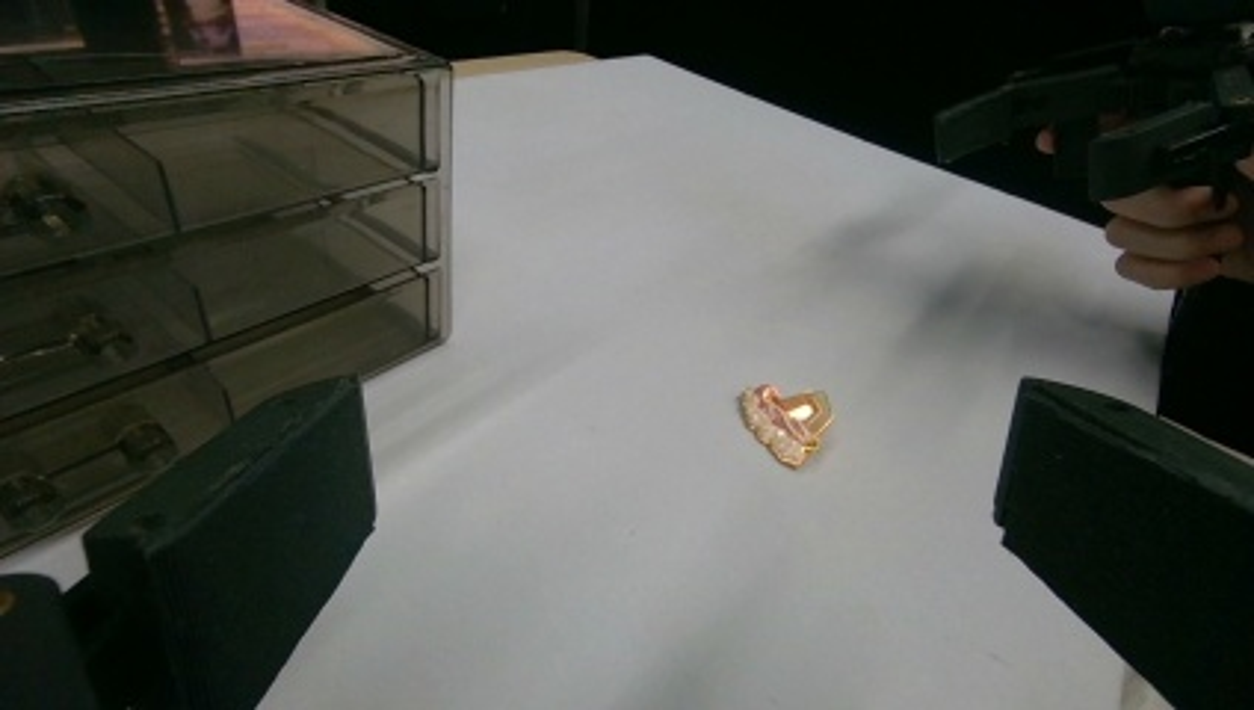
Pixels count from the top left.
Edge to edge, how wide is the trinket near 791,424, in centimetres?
2.9 centimetres
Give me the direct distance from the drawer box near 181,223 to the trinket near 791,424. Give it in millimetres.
198 millimetres
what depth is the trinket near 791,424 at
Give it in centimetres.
24.0 centimetres
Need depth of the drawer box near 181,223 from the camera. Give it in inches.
6.0 inches
